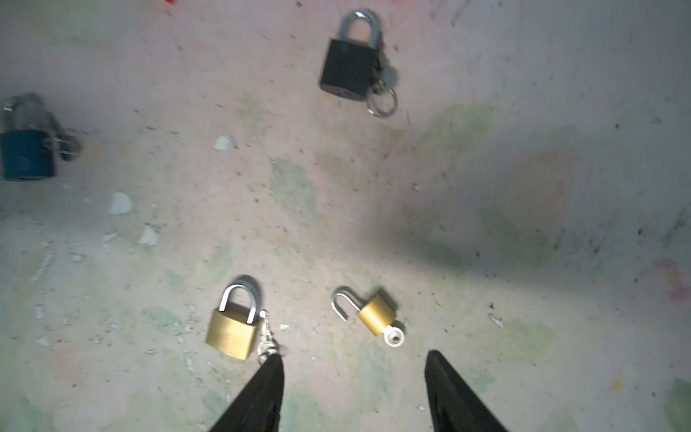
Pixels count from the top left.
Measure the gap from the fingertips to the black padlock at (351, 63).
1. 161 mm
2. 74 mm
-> 1
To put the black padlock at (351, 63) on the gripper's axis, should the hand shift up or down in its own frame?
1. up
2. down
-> 1
